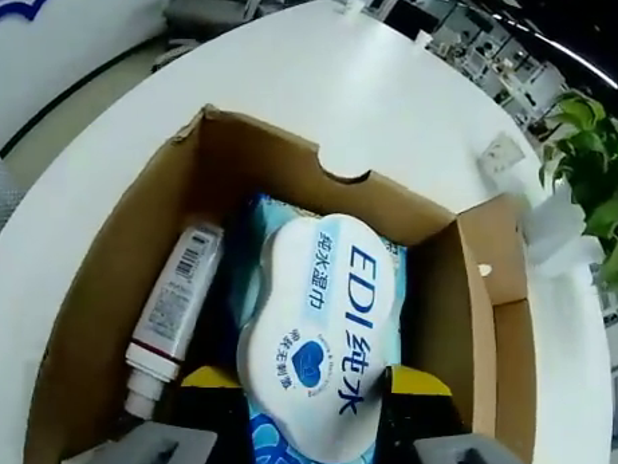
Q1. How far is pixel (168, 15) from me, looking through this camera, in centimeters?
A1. 115.0 centimetres.

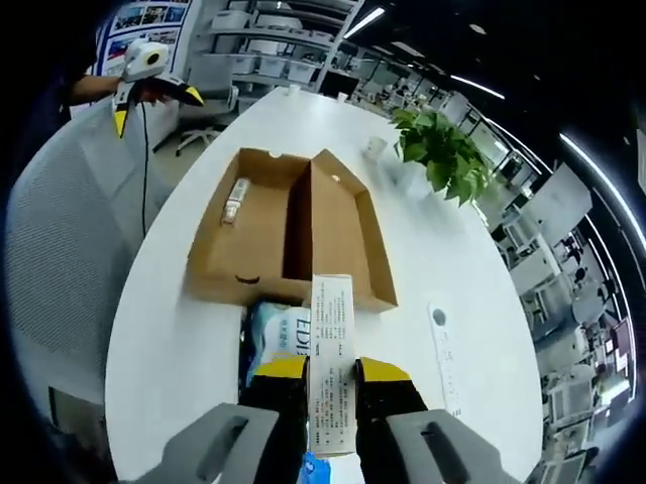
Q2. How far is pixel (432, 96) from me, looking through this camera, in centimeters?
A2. 454.8 centimetres.

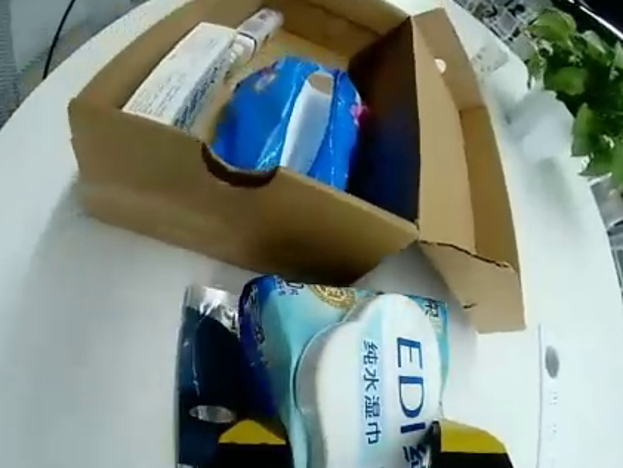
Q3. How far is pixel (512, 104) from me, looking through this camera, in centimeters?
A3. 61.1 centimetres.

